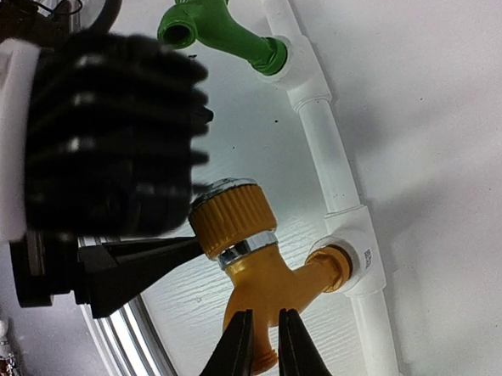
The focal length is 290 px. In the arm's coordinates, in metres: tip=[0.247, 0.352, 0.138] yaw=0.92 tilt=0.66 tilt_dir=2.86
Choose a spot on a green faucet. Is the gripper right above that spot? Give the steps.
Green faucet: at (199, 15)
Spot straight below the gripper: (282, 305)
Gap right in the image ≈ -0.045 m
Gap up in the image ≈ 0.144 m
Image right, in the arm's axes = (cos(yaw), sin(yaw)) = (cos(0.92), sin(0.92)) = (0.606, 0.796)
Image up, in the arm's axes = (-sin(yaw), cos(yaw)) = (-0.796, 0.606)
Move = gap right × image right + gap up × image up = -0.045 × (0.606, 0.796) + 0.144 × (-0.796, 0.606) = (-0.142, 0.051) m
Target = tip + move = (0.247, 0.352) + (-0.142, 0.051) = (0.105, 0.403) m
Length of the move = √((-0.142)² + 0.051²) = 0.151 m
Lined up (within 0.02 m)? 0.151 ≥ 0.02, so no
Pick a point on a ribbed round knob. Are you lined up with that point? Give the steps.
Ribbed round knob: at (233, 212)
Spot straight below the gripper: (282, 305)
Gap right in the image ≈ -0.020 m
Gap up in the image ≈ 0.038 m
Image right, in the arm's axes = (cos(yaw), sin(yaw)) = (cos(0.92), sin(0.92)) = (0.606, 0.796)
Image up, in the arm's axes = (-sin(yaw), cos(yaw)) = (-0.796, 0.606)
Move = gap right × image right + gap up × image up = -0.020 × (0.606, 0.796) + 0.038 × (-0.796, 0.606) = (-0.042, 0.007) m
Target = tip + move = (0.247, 0.352) + (-0.042, 0.007) = (0.205, 0.359) m
Length of the move = √((-0.042)² + 0.007²) = 0.043 m
Lined up (within 0.02 m)? 0.043 ≥ 0.02, so no
